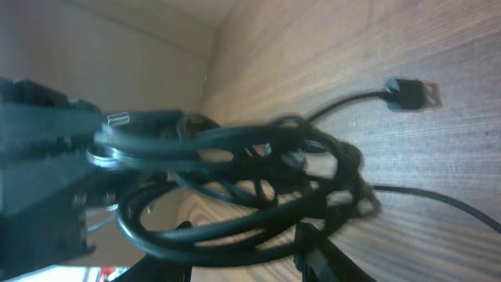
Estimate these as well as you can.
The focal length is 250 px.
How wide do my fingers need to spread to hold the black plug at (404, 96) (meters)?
Approximately 0.03 m
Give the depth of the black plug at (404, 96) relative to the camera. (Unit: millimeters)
Approximately 205 mm
